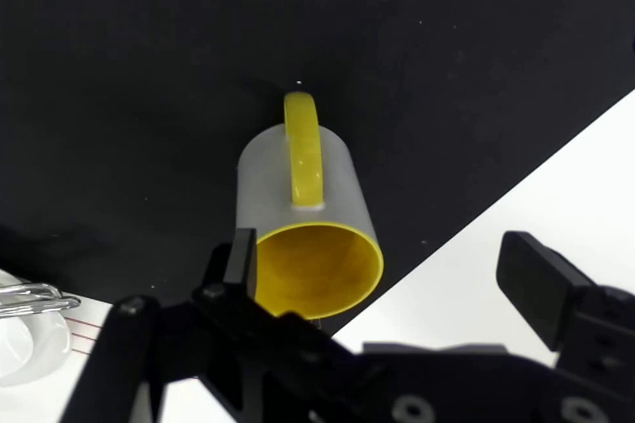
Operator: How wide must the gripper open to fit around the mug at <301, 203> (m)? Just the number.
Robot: 0.08
